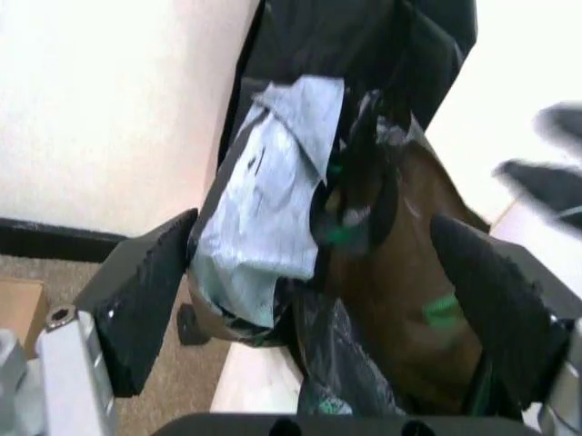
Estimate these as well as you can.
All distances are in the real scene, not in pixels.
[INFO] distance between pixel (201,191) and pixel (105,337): 41.7 cm
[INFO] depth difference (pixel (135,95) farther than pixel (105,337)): 29.5 cm
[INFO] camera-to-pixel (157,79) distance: 36.4 cm
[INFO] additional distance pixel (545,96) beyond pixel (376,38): 18.8 cm
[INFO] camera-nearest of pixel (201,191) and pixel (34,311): Pixel (34,311)
